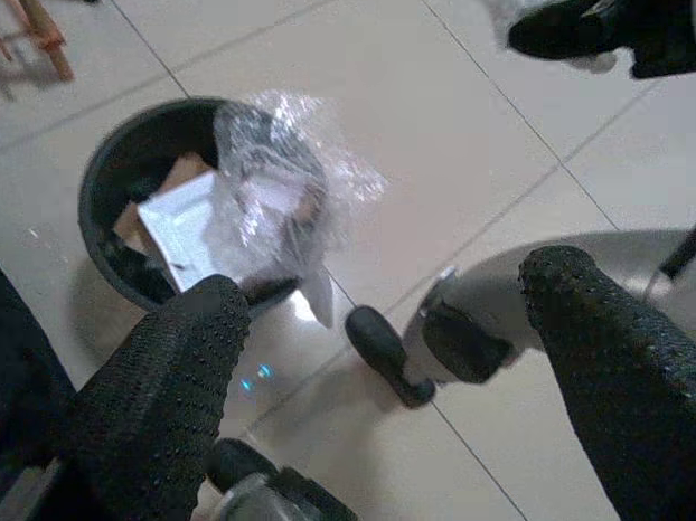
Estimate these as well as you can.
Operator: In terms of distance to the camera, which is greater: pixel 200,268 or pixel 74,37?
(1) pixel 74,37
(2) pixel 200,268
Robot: (1) pixel 74,37
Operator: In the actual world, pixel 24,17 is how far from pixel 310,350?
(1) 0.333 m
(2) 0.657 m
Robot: (2) 0.657 m
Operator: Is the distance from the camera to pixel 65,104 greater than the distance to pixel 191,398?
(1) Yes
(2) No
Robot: (1) Yes
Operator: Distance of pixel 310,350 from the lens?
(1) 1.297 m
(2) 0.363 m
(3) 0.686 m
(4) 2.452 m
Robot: (3) 0.686 m
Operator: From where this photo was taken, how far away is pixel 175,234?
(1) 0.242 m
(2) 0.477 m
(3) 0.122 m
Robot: (2) 0.477 m
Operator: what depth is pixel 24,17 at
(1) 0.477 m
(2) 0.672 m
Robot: (2) 0.672 m
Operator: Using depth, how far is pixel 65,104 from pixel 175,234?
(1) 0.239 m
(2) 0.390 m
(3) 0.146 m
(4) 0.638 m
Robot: (2) 0.390 m
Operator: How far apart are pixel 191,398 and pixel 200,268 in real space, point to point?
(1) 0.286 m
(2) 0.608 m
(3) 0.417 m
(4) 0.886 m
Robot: (3) 0.417 m
